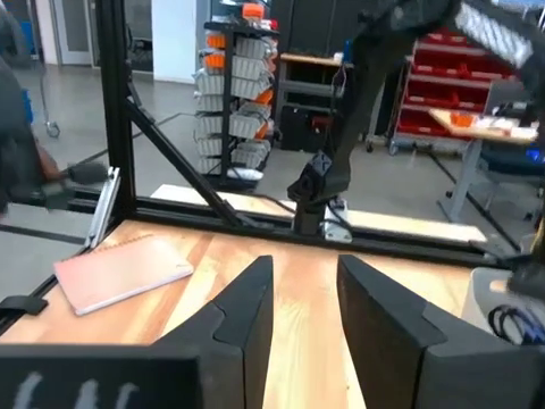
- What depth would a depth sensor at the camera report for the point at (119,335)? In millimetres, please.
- About 444 mm
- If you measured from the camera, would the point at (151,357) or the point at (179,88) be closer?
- The point at (151,357)
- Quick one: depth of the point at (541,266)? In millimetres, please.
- About 363 mm
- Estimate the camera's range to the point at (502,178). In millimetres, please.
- About 2825 mm
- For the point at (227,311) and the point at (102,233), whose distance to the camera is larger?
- The point at (102,233)
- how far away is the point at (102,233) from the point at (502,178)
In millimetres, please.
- About 3020 mm
